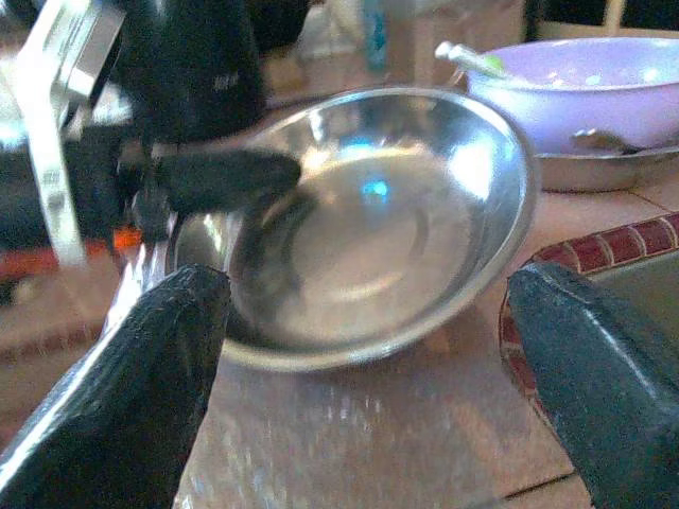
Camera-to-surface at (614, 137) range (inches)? 8.9 inches
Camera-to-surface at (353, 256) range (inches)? 7.8 inches
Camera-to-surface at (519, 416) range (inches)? 5.4 inches
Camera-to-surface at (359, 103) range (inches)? 9.1 inches
